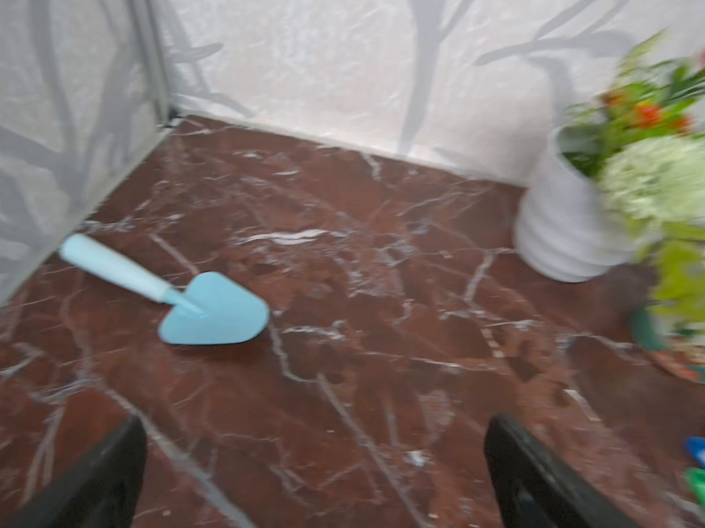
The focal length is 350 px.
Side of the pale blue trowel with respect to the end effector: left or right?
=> left
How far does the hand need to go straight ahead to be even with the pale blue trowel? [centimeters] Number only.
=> 18.5
